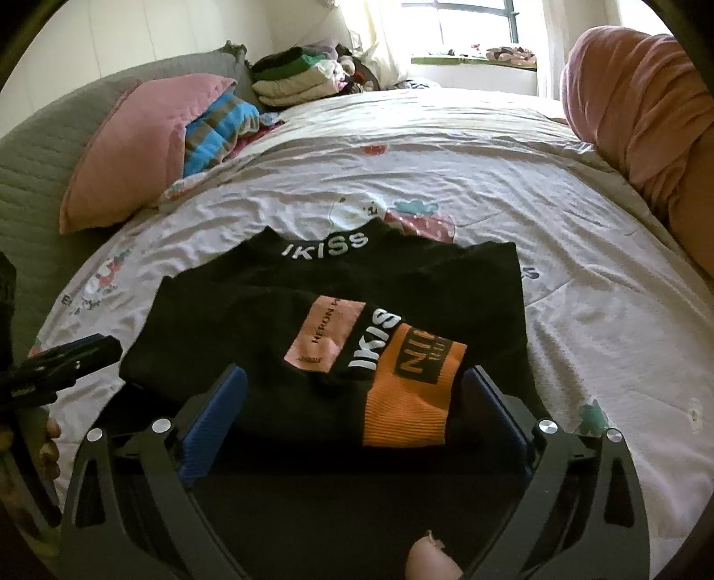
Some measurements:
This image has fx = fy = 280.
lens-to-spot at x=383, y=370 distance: 7 inches
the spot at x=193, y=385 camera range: 7 inches
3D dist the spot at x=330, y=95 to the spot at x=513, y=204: 62 inches
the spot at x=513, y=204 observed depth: 12 inches
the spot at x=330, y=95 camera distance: 53 inches
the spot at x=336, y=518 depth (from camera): 5 inches
